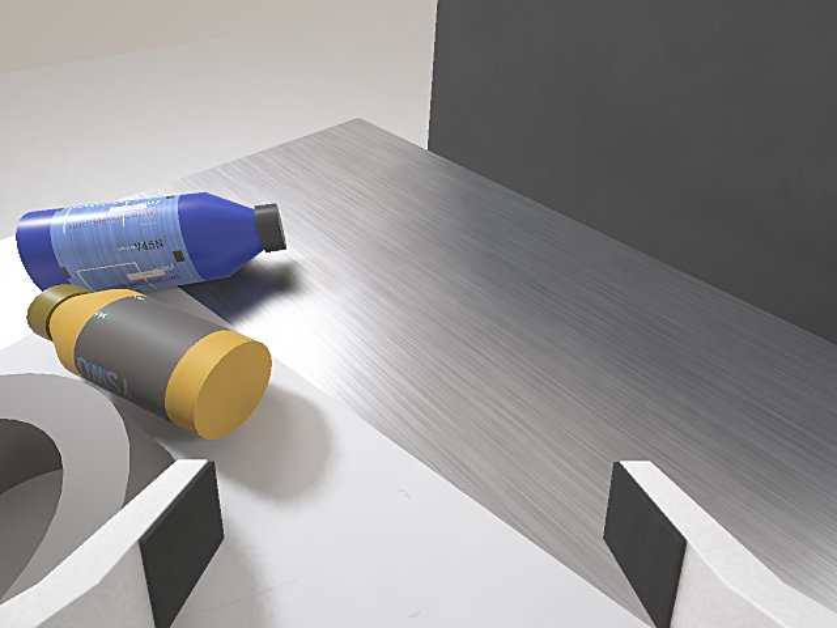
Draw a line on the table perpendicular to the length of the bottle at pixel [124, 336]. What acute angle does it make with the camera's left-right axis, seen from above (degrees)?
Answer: 71°
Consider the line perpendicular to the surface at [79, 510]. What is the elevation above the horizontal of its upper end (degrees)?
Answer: 90°
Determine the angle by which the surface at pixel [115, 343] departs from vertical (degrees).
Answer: 64°
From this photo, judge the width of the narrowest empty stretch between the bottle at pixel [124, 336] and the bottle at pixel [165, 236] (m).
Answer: 0.005 m
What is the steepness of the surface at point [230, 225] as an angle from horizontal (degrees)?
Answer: 49°
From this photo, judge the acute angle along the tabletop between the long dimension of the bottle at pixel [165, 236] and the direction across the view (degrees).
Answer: 18°
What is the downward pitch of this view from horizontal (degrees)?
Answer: 49°
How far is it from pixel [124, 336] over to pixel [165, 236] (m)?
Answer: 0.072 m
